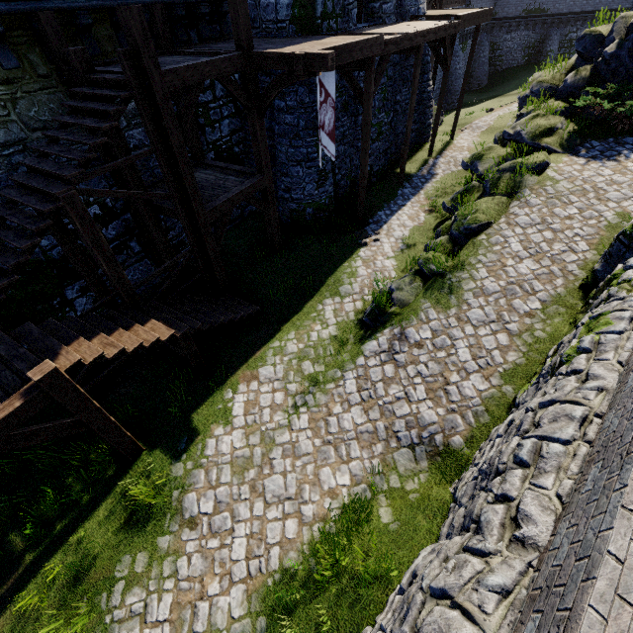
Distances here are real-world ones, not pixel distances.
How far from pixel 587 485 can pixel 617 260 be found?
6388 mm

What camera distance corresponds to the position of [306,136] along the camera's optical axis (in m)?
11.6

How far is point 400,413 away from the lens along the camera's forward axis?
23.5 feet

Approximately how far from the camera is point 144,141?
33.1ft

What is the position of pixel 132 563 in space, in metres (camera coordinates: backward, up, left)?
(-5.80, -4.52, 3.38)

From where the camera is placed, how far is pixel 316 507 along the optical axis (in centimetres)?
612

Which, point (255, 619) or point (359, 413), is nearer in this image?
point (255, 619)

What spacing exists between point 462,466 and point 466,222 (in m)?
7.28

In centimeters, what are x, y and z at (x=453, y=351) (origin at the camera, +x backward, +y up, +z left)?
(-772, -86, -334)

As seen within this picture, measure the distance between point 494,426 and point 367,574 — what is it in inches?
147

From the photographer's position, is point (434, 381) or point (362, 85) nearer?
point (434, 381)

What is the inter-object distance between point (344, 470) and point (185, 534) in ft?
10.8

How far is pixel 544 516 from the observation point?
10.1ft

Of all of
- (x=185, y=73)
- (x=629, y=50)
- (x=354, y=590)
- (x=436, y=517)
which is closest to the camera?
(x=354, y=590)

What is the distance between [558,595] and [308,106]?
13199mm

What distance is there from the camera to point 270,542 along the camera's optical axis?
5824mm

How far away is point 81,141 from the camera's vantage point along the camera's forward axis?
6.11m

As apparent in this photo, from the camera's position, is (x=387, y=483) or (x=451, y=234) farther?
(x=451, y=234)

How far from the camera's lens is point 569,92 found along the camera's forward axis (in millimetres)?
13688

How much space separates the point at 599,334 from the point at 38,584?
10272 millimetres

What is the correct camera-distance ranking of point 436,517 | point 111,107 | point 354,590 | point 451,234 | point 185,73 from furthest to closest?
point 451,234, point 185,73, point 111,107, point 436,517, point 354,590

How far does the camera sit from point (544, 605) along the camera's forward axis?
2299mm

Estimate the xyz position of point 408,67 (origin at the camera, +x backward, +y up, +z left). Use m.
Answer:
(-16.44, 12.92, -4.80)
